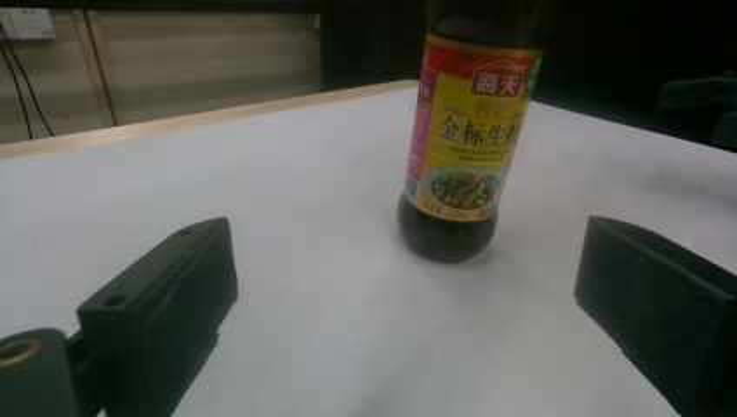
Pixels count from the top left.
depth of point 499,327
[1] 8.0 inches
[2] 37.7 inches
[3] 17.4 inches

1

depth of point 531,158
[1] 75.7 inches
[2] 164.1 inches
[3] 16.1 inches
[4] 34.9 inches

3

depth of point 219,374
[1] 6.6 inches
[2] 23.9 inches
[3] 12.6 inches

1

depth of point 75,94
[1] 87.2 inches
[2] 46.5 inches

2

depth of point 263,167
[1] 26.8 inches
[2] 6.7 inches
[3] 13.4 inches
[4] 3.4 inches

3

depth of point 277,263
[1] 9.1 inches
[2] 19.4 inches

1

